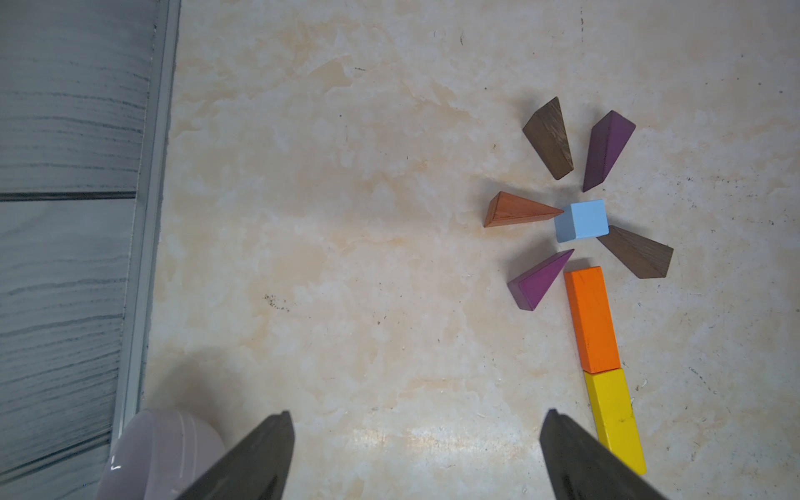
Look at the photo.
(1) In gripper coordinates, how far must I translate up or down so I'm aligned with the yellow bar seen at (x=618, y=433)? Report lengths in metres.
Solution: down by 0.151
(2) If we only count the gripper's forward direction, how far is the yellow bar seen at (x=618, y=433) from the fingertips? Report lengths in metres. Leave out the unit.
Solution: 0.098
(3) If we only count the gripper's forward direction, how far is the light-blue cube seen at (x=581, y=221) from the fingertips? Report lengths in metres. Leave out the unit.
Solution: 0.170
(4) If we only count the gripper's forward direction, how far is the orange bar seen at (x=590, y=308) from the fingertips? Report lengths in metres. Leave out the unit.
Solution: 0.149
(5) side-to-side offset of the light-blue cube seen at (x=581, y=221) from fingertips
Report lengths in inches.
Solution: right by 5.9
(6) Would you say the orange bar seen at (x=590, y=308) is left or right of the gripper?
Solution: right
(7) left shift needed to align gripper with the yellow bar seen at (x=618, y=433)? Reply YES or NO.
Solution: NO
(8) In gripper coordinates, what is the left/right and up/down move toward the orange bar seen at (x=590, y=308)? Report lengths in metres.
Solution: right by 0.164 and down by 0.059
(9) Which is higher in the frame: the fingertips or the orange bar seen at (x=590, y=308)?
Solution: the orange bar seen at (x=590, y=308)
